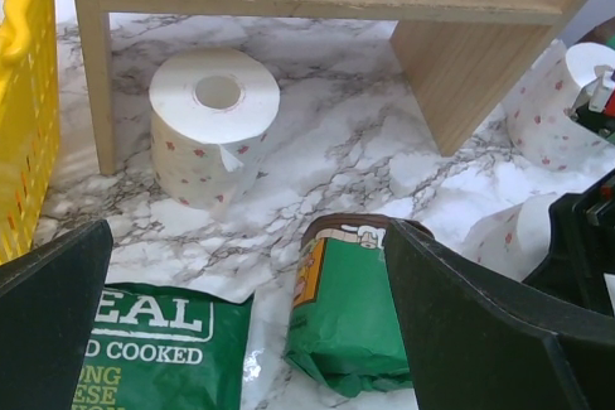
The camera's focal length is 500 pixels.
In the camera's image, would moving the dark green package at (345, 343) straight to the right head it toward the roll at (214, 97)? no
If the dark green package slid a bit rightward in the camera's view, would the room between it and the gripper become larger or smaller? larger
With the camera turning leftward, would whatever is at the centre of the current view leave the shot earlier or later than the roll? earlier
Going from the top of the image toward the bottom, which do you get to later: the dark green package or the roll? the dark green package
